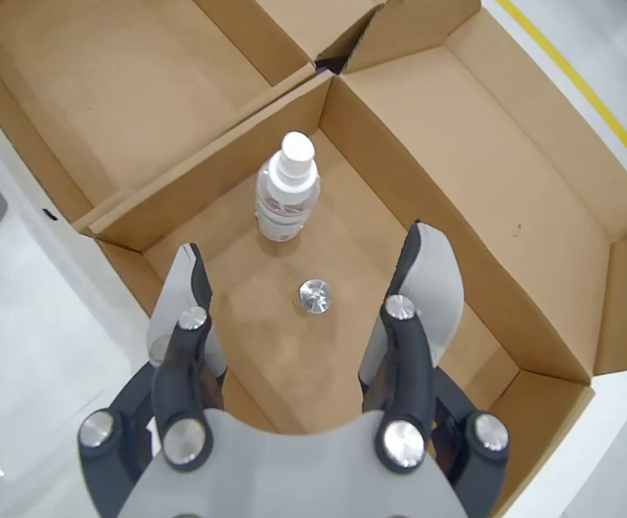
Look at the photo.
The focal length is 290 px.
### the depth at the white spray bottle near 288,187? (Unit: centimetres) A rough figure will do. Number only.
15

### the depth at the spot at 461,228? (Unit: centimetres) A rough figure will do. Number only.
23

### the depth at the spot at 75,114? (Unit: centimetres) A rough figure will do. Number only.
24

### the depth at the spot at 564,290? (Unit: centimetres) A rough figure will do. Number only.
24

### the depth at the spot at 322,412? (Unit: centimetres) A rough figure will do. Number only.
25

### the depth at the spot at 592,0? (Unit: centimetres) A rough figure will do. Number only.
142

